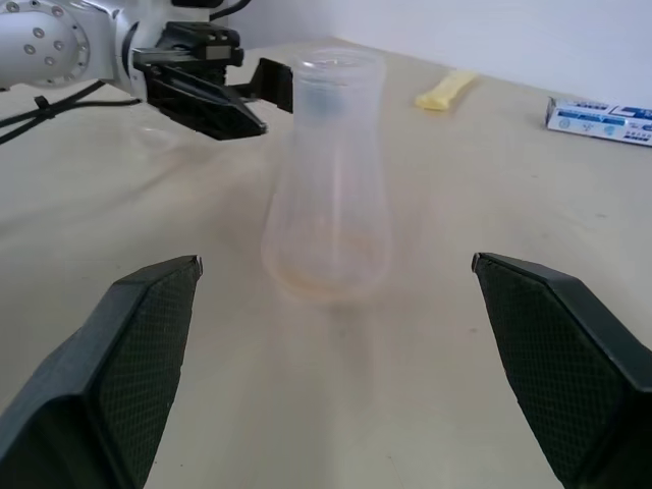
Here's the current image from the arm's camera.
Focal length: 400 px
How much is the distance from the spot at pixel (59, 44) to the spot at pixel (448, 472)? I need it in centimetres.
Approx. 33.2 cm
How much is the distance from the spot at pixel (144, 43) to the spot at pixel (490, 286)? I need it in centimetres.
Approx. 27.8 cm
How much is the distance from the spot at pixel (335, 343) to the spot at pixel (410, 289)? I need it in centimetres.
Approx. 6.7 cm
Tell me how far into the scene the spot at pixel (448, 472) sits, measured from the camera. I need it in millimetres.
Approx. 169 mm
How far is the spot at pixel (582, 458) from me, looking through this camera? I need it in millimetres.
Approx. 64 mm
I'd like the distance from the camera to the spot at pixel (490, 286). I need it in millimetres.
Approx. 95 mm
